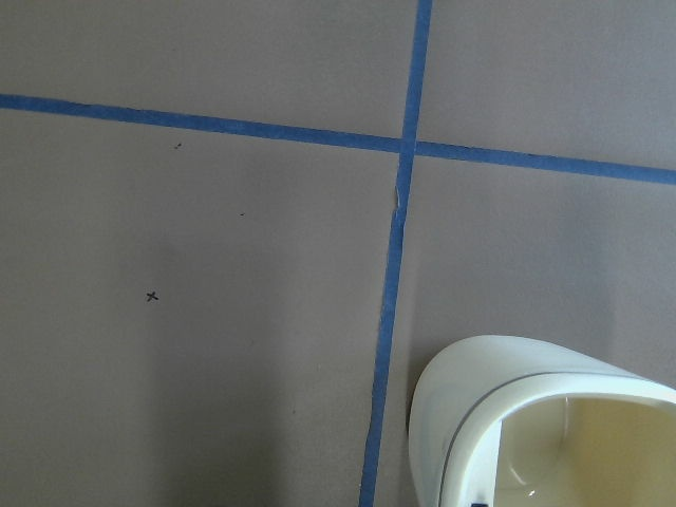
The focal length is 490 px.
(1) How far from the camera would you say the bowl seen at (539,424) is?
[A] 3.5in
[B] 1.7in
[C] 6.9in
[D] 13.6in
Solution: [D]
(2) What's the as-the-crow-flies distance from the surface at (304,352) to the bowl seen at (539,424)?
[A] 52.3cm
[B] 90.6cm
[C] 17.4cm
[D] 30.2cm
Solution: [C]
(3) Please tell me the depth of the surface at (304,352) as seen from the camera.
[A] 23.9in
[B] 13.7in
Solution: [B]
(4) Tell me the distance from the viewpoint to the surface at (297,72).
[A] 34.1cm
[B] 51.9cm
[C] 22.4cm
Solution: [A]
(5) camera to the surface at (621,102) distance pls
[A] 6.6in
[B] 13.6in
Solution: [B]
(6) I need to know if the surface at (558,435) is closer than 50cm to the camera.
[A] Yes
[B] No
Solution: [A]
